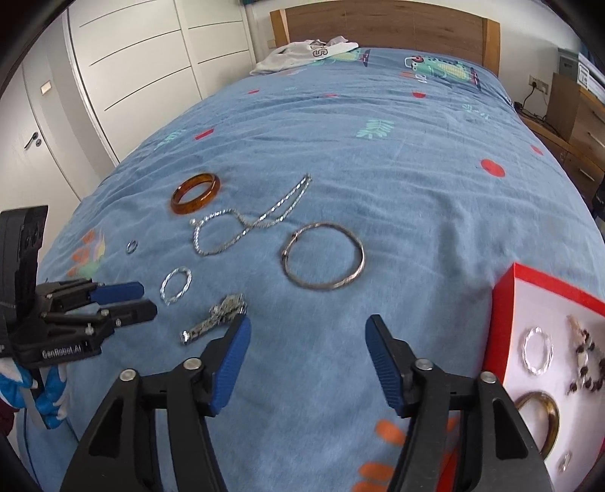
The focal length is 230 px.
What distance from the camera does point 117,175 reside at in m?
0.479

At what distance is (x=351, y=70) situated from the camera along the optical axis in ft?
2.397

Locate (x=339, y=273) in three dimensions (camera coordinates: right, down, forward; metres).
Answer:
(0.025, 0.012, 0.182)

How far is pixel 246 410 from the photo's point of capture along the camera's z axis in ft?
0.411

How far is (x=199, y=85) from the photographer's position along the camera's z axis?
3.577 ft

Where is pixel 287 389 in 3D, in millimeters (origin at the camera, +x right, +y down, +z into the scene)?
(-13, 84, 132)

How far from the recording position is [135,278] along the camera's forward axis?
0.218 metres

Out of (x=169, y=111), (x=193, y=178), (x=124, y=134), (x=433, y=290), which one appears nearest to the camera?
(x=433, y=290)

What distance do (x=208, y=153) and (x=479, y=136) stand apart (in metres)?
0.514

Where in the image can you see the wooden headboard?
[385, 27]

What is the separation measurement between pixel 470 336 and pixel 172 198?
362 mm

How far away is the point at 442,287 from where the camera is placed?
16.0 centimetres

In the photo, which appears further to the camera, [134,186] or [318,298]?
[134,186]

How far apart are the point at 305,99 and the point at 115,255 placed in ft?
1.700

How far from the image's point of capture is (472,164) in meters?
0.257

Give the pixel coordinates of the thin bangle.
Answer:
(324, 260)

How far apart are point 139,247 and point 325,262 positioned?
0.241m

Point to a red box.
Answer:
(545, 363)

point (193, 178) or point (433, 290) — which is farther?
point (193, 178)

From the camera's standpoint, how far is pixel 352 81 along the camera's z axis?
0.595 meters

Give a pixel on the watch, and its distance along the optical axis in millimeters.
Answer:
[213,318], 175 millimeters
